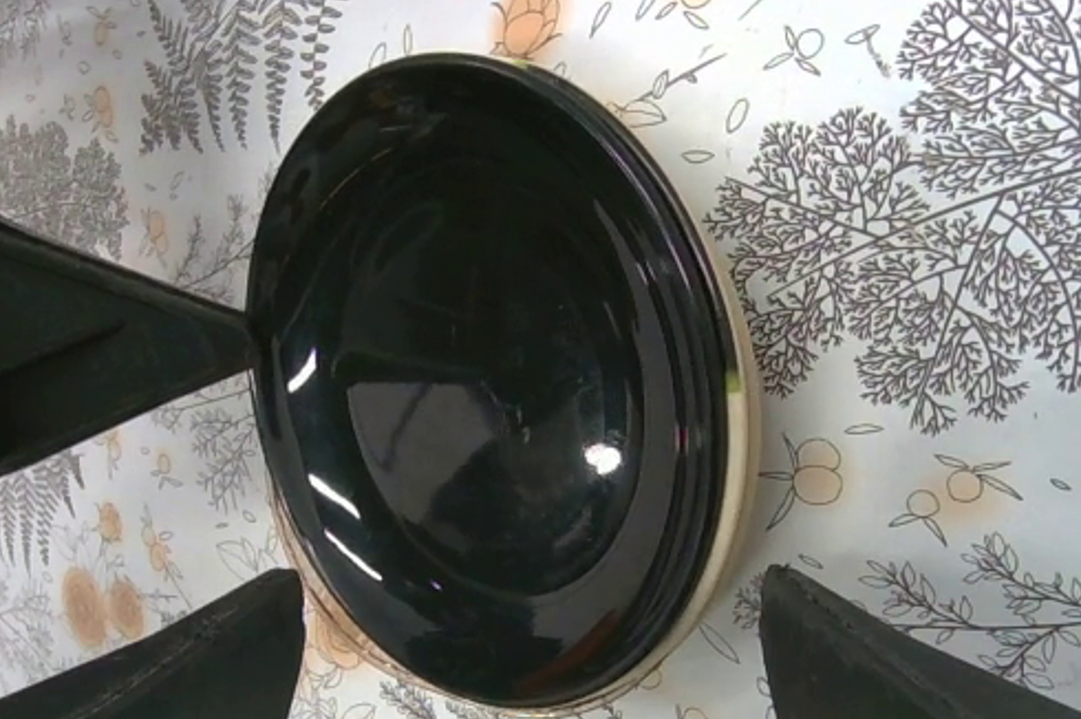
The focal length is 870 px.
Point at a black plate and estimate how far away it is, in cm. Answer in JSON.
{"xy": [486, 316], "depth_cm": 20.1}
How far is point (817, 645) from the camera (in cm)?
11.8
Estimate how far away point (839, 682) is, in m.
0.109
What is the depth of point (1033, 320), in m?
0.163
